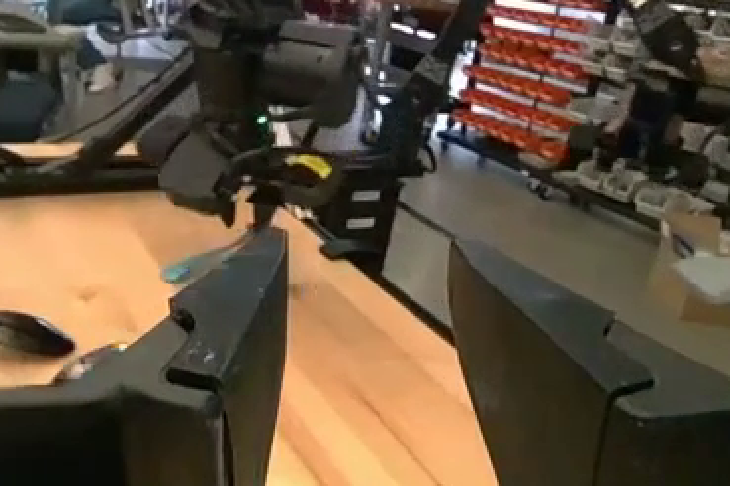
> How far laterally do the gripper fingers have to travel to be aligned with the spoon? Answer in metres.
0.215 m left
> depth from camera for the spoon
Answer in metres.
0.432 m
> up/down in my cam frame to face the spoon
down
